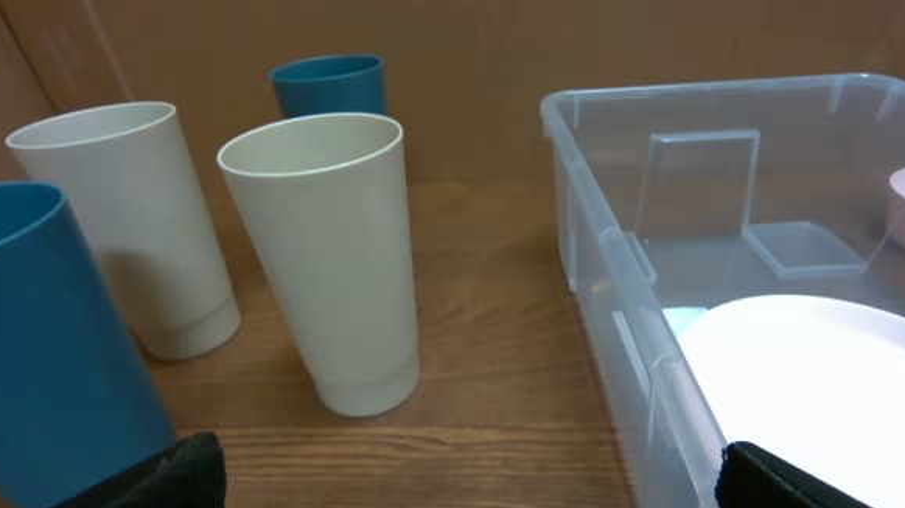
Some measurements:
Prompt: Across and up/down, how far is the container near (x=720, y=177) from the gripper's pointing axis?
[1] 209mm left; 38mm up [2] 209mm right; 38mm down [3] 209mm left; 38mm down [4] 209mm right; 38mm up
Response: [2] 209mm right; 38mm down

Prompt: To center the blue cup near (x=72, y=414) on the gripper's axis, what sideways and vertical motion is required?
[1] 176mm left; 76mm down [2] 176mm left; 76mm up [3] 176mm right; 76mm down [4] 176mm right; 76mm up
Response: [1] 176mm left; 76mm down

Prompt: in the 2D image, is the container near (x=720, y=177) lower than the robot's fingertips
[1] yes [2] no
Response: [2] no

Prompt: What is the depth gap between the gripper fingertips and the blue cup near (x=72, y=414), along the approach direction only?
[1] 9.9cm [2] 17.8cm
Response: [1] 9.9cm

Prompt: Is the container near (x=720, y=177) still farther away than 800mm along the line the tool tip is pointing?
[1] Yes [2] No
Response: [2] No

